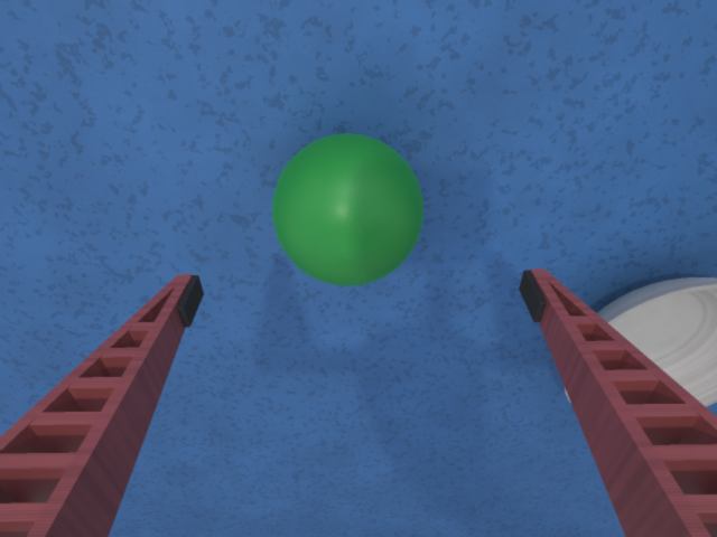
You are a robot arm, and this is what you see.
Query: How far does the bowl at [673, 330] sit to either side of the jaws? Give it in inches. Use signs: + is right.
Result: 8.2
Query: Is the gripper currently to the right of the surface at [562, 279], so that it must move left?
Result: no
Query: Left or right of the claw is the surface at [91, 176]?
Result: left
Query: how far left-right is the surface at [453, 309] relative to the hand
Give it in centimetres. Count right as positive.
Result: 6.0
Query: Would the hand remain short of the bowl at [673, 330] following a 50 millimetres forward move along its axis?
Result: yes
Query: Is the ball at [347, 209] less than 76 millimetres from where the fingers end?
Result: yes
